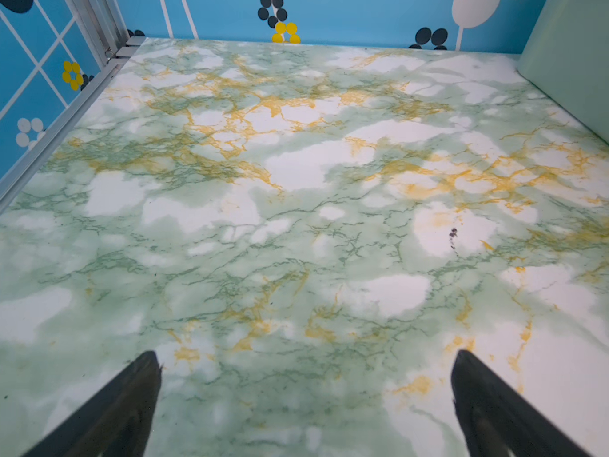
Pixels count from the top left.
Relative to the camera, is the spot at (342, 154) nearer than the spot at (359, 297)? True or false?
False.
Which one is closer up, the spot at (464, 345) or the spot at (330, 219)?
The spot at (464, 345).
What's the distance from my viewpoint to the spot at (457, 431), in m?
0.150 metres.
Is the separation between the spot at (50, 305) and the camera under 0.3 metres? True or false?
True.
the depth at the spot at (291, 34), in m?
0.382 metres.
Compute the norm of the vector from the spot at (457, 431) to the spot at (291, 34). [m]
0.417 metres.
